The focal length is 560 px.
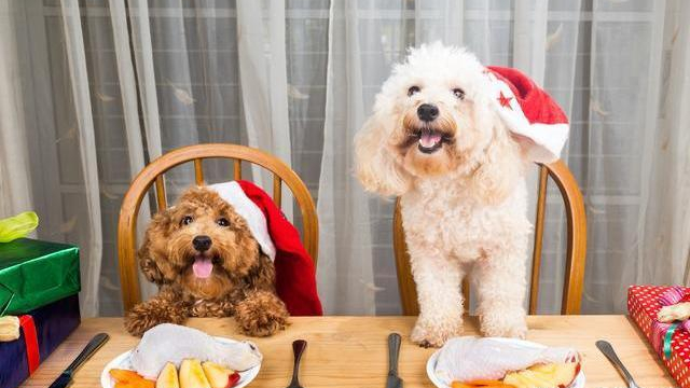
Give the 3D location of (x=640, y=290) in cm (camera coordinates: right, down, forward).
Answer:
(50, 16, 95)

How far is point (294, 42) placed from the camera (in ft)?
5.42

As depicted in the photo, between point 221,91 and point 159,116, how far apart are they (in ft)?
0.66

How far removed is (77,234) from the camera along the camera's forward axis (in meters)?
1.79

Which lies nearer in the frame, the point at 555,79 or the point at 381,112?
the point at 381,112

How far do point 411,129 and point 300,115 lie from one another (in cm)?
92

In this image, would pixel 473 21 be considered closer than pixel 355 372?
No

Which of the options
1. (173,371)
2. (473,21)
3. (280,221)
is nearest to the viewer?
(173,371)

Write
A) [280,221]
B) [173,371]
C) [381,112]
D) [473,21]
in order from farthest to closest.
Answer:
[473,21]
[280,221]
[381,112]
[173,371]

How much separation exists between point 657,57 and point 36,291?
1.60 meters

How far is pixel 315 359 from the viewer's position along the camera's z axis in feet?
2.82

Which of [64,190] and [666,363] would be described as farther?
[64,190]

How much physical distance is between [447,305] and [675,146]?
3.48 ft

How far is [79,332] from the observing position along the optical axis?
0.95m

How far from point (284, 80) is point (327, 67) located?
14cm

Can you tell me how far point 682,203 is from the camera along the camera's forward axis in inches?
62.9

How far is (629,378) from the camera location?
774mm

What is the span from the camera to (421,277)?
37.2 inches

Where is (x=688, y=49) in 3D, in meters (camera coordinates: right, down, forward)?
(0.93, -0.39, 1.53)

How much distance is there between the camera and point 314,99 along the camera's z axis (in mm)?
1695

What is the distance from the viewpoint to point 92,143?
5.42 ft

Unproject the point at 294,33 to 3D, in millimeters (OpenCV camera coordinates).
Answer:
(-146, -468, 1646)

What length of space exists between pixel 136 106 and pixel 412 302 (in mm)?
985
